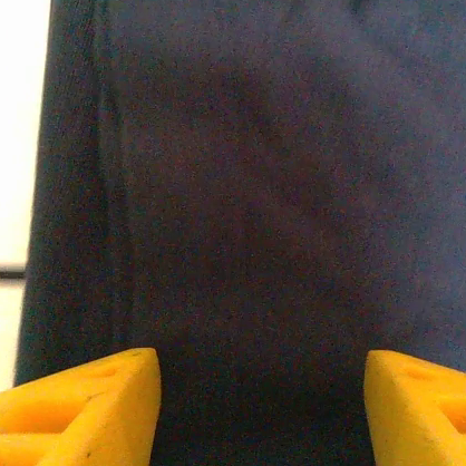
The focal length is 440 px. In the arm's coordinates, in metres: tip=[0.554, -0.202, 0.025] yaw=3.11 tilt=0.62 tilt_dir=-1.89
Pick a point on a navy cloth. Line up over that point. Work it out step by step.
Navy cloth: pixel (347, 164)
Going straight down, the gripper lands at: (252, 360)
Error right in the picture ≈ 0.024 m
Error up in the picture ≈ 0.049 m
Picture right, in the arm's axes = (cos(yaw), sin(yaw)) = (cos(3.11), sin(3.11)) = (-1.000, 0.032)
Picture up, in the arm's axes = (-sin(yaw), cos(yaw)) = (-0.032, -1.000)
Move = error right * picture right + error up * picture up = 0.024 * (-1.000, 0.032) + 0.049 * (-0.032, -1.000) = (-0.026, -0.048) m
New position = tip + move = (0.554, -0.202) + (-0.026, -0.048) = (0.528, -0.250) m
Distance to move = sqrt((-0.026)^2 + (-0.048)^2) = 0.055 m
Lined up already (within 0.02 m)? 0.055 >= 0.02, so no
